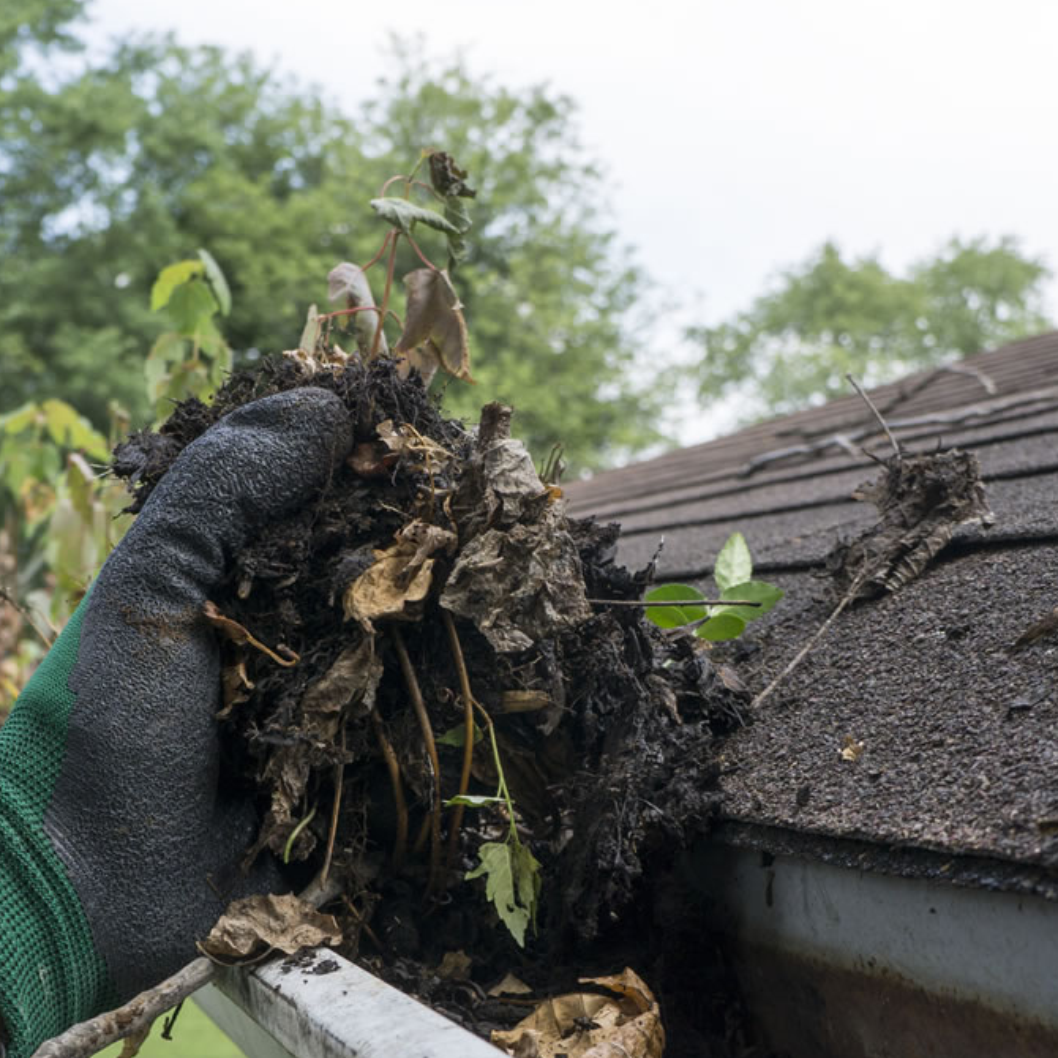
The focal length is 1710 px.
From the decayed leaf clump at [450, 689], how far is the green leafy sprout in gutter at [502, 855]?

Roughly 1.9 inches

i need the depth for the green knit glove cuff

Roughly 16.6 inches

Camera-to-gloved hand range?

Roughly 16.9 inches

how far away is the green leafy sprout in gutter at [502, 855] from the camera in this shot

Roughly 16.3 inches

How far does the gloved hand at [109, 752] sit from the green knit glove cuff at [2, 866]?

Roughly 1.5 inches

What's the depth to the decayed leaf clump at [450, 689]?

Roughly 17.2 inches

